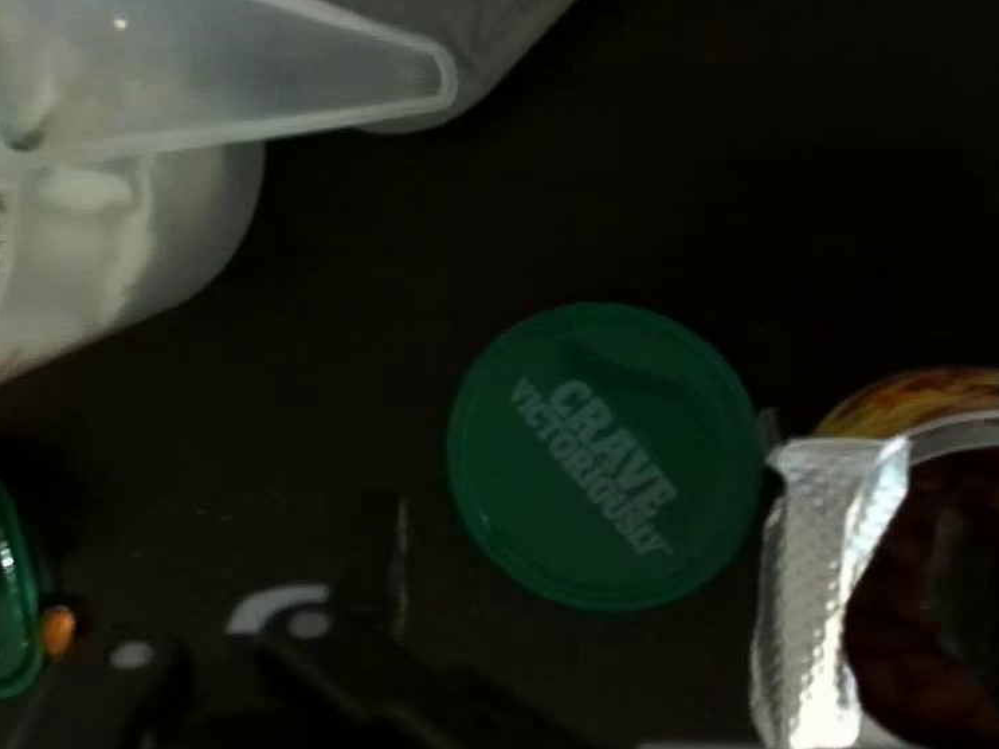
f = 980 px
[request] Could a parallel gripper set to 60 mm close around the green lid located at (603, 458)?
a: Yes
b: No
[reply] b: No
[request] Report the depth value at the green lid located at (603, 458).
a: 547 mm
b: 272 mm
[reply] b: 272 mm
